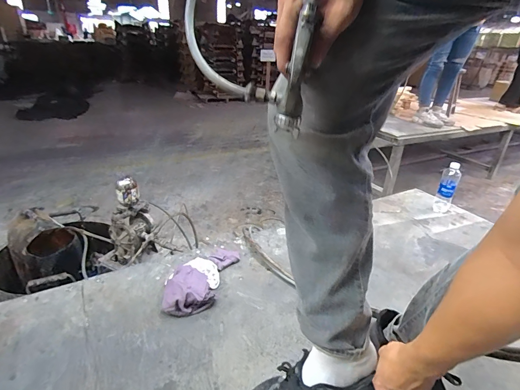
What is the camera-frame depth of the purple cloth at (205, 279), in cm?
87.2
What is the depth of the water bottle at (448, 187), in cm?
125.8
